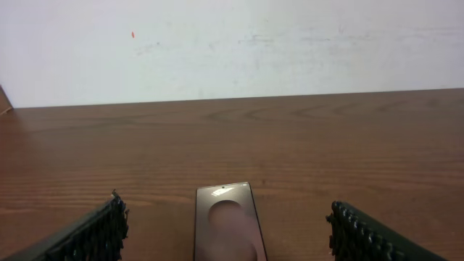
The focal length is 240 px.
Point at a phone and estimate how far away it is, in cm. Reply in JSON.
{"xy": [229, 241], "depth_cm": 26.9}
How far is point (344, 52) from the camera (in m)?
0.584
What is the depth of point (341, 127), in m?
0.479
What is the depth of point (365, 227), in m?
0.073
